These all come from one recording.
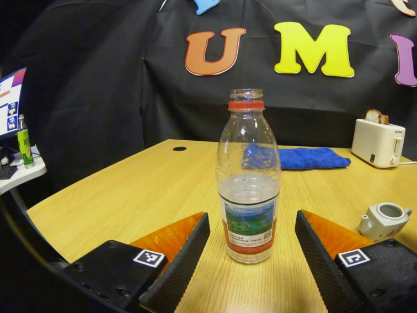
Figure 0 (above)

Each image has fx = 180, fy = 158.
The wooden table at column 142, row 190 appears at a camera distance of 37.5 cm.
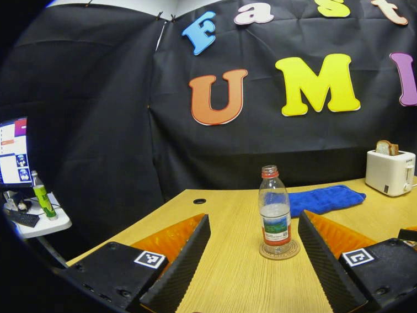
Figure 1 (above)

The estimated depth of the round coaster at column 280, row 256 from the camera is 27.1 cm.
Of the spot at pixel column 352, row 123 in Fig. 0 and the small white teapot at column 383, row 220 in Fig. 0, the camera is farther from the spot at pixel column 352, row 123 in Fig. 0.
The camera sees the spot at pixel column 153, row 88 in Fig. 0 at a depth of 78.0 cm.
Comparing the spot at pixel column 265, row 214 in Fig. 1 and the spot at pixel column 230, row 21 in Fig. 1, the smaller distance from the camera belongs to the spot at pixel column 265, row 214 in Fig. 1.
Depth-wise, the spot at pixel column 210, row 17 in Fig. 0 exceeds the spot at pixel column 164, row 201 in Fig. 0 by 28.9 cm.
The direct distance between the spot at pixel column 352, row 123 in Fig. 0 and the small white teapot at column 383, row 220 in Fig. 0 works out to 57.9 cm.
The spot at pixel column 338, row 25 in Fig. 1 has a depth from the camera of 42.4 cm.
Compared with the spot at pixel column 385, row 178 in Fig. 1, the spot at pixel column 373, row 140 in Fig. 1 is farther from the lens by 12.1 cm.
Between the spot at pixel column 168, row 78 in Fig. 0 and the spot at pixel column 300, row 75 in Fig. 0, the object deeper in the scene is the spot at pixel column 168, row 78 in Fig. 0.
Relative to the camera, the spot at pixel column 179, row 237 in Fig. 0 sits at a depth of 11.4 cm.
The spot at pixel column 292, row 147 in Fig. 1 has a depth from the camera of 61.4 cm.
